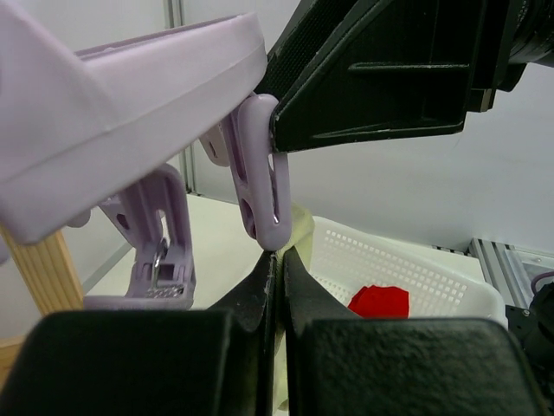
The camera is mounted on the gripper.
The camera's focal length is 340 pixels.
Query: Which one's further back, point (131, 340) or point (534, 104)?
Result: Point (534, 104)
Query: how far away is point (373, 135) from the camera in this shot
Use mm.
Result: Around 123 millimeters
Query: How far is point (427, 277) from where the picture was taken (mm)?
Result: Around 571 millimeters
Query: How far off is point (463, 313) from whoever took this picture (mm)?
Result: Around 548 millimeters
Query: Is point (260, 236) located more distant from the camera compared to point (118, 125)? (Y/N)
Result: Y
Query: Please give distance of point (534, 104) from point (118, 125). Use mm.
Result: Around 771 millimeters
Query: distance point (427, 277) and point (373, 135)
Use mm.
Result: Around 516 millimeters
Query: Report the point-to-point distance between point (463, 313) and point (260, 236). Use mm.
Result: Around 547 millimeters
